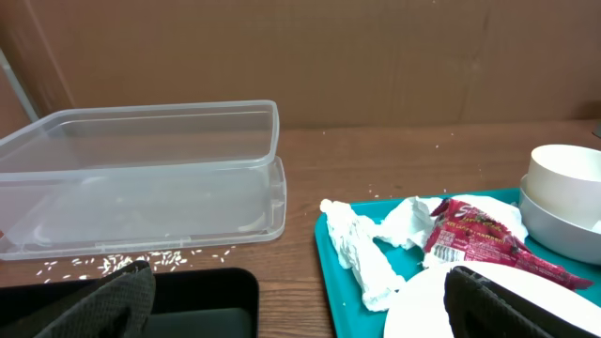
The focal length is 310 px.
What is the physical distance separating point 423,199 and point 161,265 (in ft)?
0.932

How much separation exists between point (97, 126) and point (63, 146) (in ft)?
0.178

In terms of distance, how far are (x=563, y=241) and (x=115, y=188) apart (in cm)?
43.9

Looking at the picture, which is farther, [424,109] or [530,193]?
[424,109]

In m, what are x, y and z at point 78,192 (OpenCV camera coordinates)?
(-0.217, 0.021, 0.294)

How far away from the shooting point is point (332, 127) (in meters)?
0.616

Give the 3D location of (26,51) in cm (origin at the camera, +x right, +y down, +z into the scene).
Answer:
(-47.9, -20.7, 52.7)

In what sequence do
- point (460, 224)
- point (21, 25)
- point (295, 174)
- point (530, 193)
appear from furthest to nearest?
point (21, 25) > point (295, 174) > point (530, 193) > point (460, 224)

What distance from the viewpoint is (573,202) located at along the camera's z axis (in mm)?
275

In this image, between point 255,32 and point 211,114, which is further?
point 255,32

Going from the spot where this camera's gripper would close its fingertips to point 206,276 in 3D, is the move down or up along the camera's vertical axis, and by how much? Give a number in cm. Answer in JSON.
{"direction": "down", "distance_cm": 5.6}

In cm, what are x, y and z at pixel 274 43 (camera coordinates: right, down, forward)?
(-4.7, -22.0, 52.9)

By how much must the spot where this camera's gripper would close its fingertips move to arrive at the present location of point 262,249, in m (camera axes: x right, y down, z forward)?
(-0.042, 0.053, 0.239)

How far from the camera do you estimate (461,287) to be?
3.42 inches

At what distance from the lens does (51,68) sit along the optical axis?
21.38 inches

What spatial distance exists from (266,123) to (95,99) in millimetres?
373

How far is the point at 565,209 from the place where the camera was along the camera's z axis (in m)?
0.281

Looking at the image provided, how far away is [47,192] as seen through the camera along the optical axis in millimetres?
292

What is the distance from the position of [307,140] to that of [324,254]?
0.290m

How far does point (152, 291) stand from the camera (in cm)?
9.5

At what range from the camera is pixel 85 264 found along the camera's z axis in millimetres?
321

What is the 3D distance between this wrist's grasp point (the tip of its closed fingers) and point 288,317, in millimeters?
192

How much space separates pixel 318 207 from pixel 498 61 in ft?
1.480

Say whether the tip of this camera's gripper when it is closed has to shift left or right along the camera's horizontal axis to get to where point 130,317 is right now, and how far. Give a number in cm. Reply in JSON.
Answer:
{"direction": "left", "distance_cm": 4.6}

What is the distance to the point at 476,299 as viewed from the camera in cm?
7.9

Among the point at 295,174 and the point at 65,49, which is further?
the point at 65,49

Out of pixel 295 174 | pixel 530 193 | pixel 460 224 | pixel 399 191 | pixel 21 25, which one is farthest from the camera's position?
pixel 21 25
